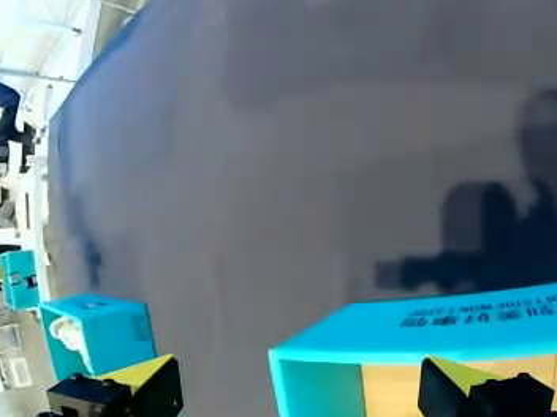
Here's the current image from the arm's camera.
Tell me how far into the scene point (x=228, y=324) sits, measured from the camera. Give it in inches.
about 17.5 inches
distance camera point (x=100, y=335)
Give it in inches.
about 19.1 inches
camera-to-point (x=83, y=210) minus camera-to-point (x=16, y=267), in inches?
about -18.7 inches
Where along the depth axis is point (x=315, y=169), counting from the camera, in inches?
about 14.3 inches
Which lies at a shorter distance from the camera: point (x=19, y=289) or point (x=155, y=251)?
point (x=155, y=251)
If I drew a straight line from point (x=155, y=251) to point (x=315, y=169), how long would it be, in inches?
about 13.1 inches
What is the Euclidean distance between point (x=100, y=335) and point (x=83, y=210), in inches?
about 15.6 inches
